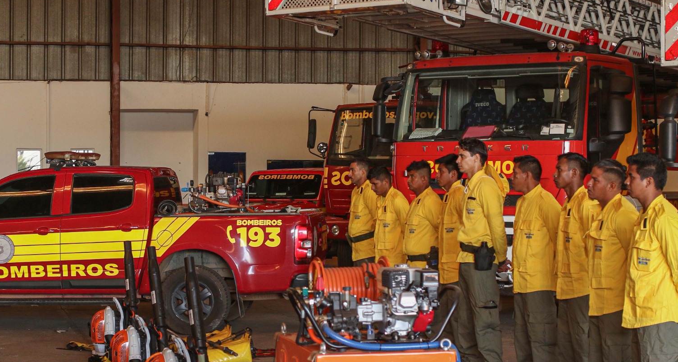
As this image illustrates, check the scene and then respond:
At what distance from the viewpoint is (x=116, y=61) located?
770 inches

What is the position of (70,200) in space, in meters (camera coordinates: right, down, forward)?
(-3.03, 0.22, 8.42)

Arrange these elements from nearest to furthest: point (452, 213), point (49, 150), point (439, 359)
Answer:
point (439, 359) → point (452, 213) → point (49, 150)

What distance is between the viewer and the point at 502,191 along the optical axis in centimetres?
763

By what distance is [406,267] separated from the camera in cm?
453

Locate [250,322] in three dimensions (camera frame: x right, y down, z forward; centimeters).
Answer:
(-113, 181, 956)

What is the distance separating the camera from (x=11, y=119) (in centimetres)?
1944

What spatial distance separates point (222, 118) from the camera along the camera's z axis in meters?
20.2

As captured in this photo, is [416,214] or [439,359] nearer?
[439,359]

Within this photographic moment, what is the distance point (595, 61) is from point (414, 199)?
8.46ft

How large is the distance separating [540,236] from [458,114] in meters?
2.48

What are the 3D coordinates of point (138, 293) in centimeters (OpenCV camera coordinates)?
(-226, 127, 841)

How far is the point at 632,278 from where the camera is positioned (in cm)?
470

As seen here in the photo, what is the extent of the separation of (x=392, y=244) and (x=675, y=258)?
11.9 ft

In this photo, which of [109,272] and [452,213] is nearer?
[452,213]

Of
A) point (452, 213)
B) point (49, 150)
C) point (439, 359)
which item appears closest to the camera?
point (439, 359)

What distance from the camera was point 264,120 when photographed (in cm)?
2041

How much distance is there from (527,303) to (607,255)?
1180mm

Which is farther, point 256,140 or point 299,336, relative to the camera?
point 256,140

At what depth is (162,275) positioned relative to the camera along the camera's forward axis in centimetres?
839

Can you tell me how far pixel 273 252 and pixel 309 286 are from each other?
3.47 metres

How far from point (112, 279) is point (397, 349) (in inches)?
197

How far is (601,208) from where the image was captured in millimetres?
5628
